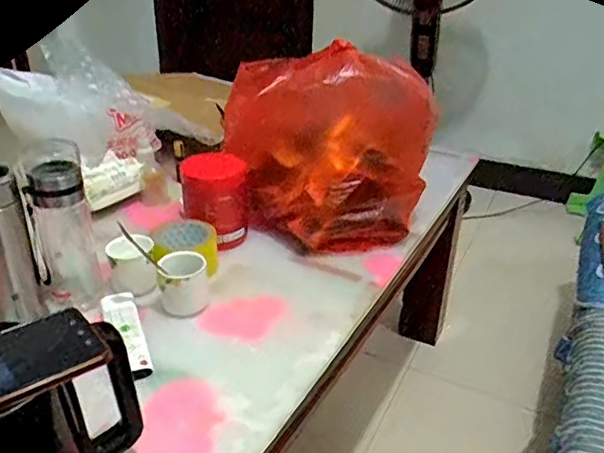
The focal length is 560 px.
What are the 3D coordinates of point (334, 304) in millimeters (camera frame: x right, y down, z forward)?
(49, 116, 827)

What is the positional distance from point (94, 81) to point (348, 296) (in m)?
0.695

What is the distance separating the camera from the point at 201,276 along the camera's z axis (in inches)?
31.00

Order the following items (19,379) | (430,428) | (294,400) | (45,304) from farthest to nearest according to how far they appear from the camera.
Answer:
(430,428) > (45,304) > (294,400) > (19,379)

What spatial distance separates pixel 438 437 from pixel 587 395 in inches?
29.52

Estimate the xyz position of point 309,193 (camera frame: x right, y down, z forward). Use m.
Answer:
(0.012, -0.053, 0.887)

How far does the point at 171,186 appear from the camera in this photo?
1073 millimetres

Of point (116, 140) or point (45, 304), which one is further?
point (116, 140)

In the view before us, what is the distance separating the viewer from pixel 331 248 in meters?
0.922

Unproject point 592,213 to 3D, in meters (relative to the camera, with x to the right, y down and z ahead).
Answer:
(0.645, -0.029, 1.244)

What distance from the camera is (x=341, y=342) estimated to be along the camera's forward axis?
732 mm

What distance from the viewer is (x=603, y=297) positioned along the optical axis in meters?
0.921

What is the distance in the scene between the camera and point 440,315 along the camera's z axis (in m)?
1.408

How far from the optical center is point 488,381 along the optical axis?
4.534ft

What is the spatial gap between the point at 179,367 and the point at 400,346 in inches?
34.11

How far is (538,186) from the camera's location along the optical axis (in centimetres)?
222.2

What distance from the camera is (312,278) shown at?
0.853 metres

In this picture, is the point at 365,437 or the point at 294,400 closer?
the point at 294,400

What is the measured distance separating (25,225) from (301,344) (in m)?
0.380

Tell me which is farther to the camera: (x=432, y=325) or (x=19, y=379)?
(x=432, y=325)

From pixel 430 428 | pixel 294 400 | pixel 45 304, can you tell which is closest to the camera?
pixel 294 400

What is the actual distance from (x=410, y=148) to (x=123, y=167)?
1.707ft

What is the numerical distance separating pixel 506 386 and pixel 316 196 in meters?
0.848
